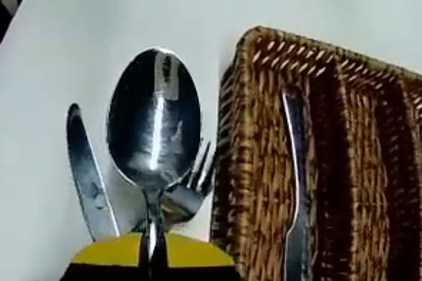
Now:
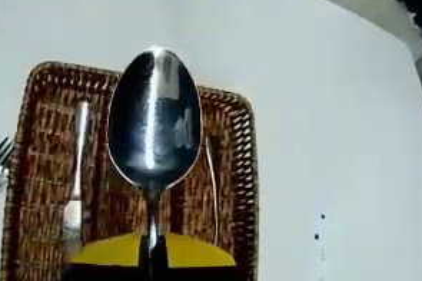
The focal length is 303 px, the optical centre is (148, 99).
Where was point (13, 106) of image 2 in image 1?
hidden
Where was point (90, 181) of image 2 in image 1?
[312, 195]
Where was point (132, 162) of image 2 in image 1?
moved
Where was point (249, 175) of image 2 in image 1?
out of view
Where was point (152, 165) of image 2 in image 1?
moved
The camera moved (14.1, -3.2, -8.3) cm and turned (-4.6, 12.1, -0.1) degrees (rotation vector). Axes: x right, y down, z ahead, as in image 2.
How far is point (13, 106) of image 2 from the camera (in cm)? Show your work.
In image 1: hidden, so can't triangulate
Depth by eye ≈ 32.5 cm
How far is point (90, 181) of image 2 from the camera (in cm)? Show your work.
In image 1: (312, 195)
Lens distortion: too large to triangulate
Depth by eye ≈ 31.0 cm
